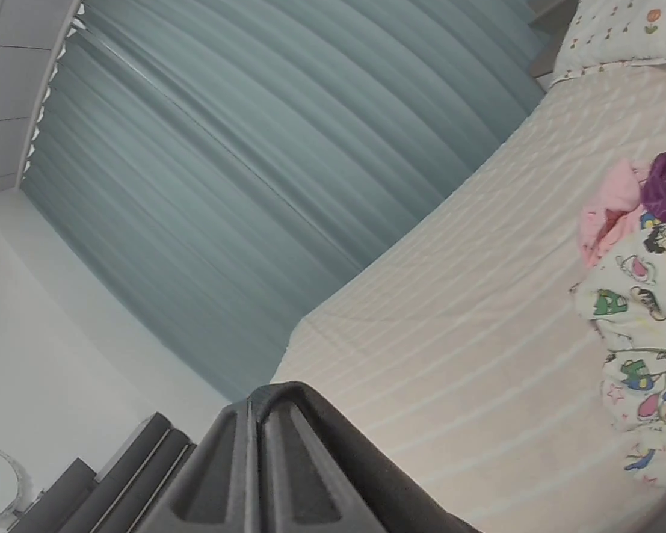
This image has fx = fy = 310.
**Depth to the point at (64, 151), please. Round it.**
From the viewpoint of this photo, the point at (64, 151) is 169 cm away.

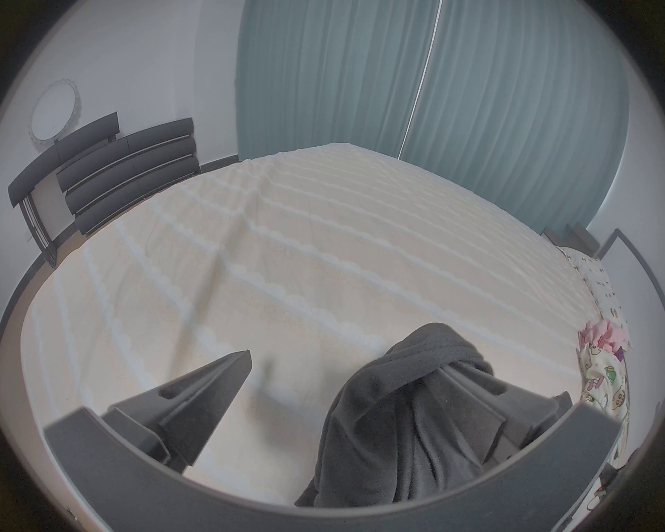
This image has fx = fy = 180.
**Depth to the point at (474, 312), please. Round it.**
From the viewpoint of this photo, the point at (474, 312) is 20 cm away.

